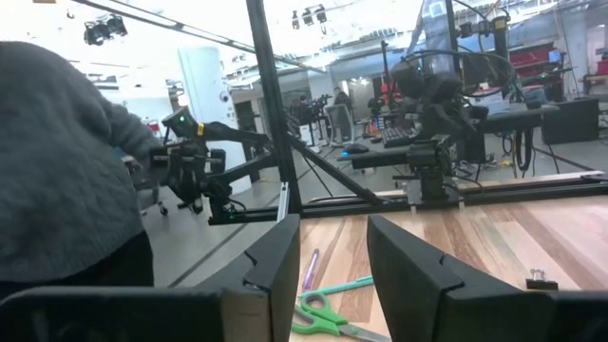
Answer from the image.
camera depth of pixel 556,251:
48.3 cm.
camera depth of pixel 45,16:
398.6 cm.
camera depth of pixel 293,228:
9.2 cm.
